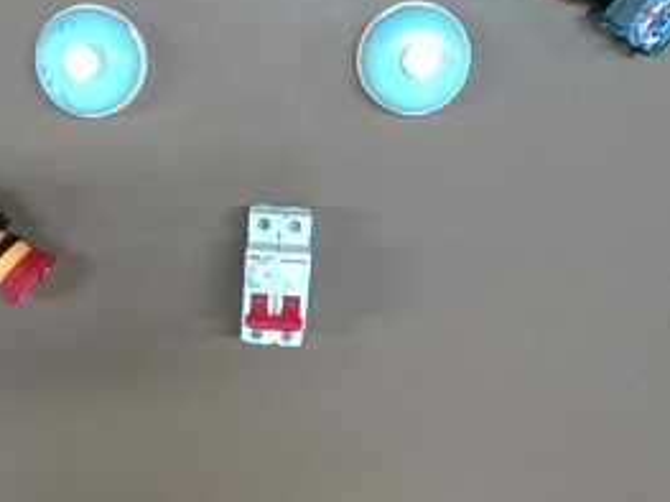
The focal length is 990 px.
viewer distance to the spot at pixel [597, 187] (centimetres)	60.2
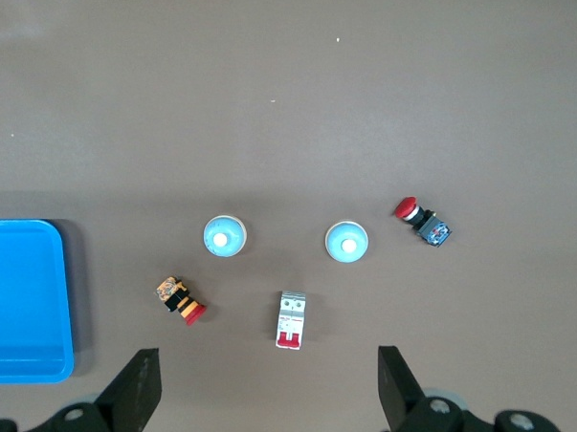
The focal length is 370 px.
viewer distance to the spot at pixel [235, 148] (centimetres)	55.9
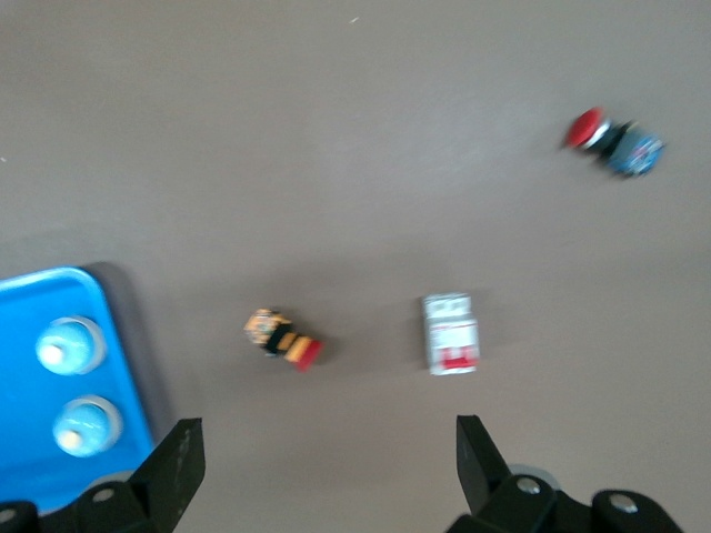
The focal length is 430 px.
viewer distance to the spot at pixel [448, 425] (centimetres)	48.1
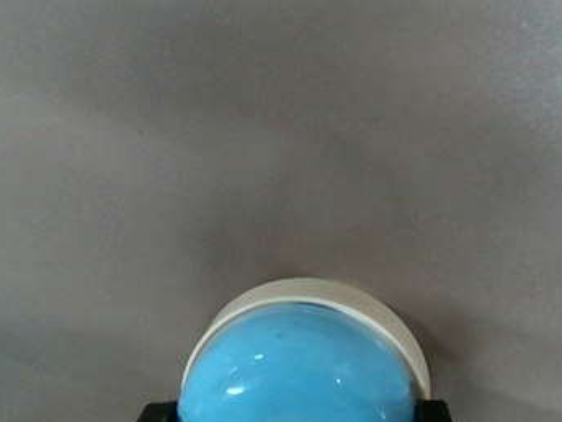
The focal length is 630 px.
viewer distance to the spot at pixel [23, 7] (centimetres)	15.8
